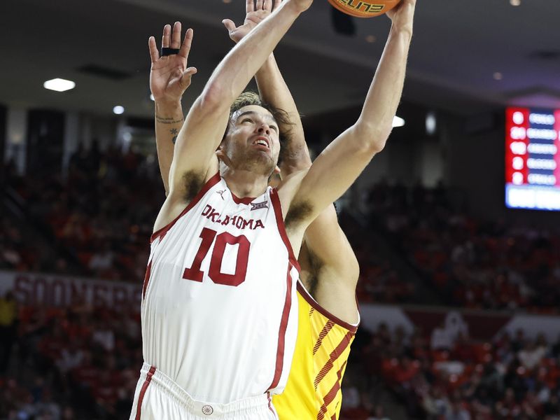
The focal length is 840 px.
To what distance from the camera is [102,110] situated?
23219 millimetres

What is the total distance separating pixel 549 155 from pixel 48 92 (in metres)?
12.2

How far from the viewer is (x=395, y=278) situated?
58.0 feet

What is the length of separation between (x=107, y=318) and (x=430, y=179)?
1586 centimetres

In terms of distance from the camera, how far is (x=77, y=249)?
15.3m

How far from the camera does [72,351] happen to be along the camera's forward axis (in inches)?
473

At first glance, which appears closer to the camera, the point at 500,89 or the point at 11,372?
the point at 11,372

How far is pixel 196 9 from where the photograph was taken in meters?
14.3

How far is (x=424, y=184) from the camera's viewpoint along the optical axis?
2691 centimetres

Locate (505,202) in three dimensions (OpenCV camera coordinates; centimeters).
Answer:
(489, -16, 1817)

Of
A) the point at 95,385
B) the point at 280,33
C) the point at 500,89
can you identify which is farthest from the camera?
the point at 500,89

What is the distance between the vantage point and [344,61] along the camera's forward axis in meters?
16.6

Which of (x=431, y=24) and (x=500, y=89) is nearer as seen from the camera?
(x=431, y=24)

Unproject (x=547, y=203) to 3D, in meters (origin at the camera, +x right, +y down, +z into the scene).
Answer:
(5.54, -0.14, 17.33)

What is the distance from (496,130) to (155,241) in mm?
17950

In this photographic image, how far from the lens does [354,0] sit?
2738 mm

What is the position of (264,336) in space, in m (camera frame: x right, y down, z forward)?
(-0.05, 0.41, 2.69)

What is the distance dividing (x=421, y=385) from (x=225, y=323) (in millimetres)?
11196

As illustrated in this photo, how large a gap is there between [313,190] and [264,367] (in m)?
0.63

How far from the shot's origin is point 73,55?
1712 centimetres

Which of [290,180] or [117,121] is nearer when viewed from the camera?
[290,180]

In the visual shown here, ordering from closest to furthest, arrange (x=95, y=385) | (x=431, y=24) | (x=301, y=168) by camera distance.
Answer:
(x=301, y=168) < (x=95, y=385) < (x=431, y=24)

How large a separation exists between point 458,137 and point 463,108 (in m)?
1.31
